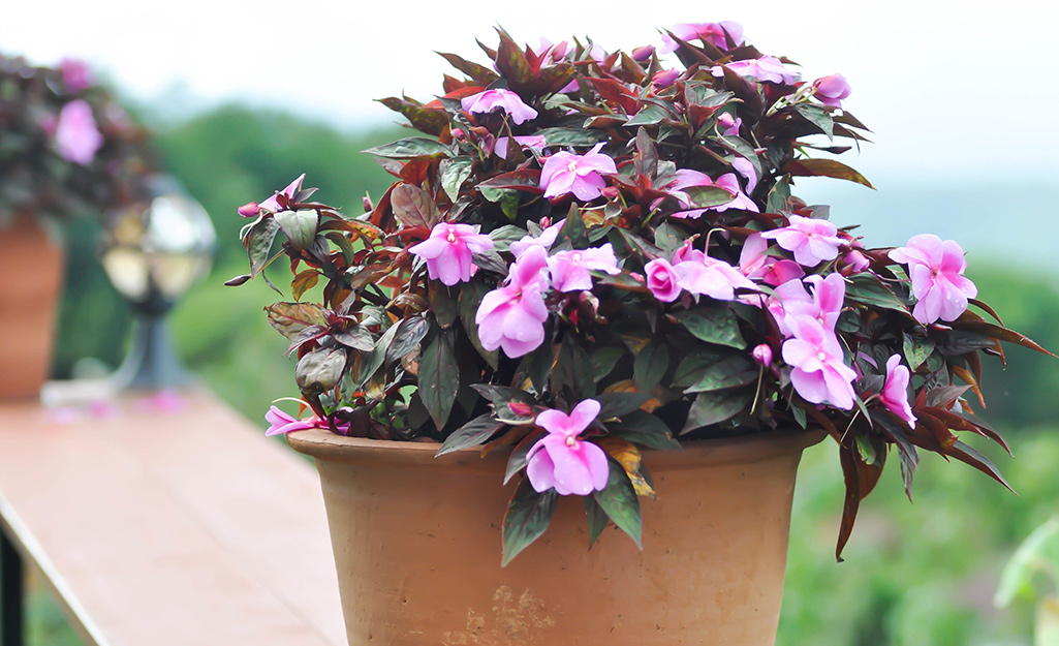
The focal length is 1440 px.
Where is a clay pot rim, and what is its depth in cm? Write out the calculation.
Pixel: (495, 458)
Endpoints: (296, 449), (824, 436)
Size in pixels = sqrt((824 - 296)^2 + (449 - 436)^2) = 528 px
True size ≈ 31.9 cm
Depth = focal length * true size / size in pixels = 1440 * 31.9 / 528 = 87.0 cm
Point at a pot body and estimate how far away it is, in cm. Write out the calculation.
Pixel: (555, 578)
Endpoints: (335, 545), (784, 553)
Size in pixels = sqrt((784 - 335)^2 + (553 - 545)^2) = 449 px
True size ≈ 27.3 cm
Depth = focal length * true size / size in pixels = 1440 * 27.3 / 449 = 87.6 cm
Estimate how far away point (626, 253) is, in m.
0.85
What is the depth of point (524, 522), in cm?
81.3
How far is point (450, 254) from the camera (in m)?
0.84
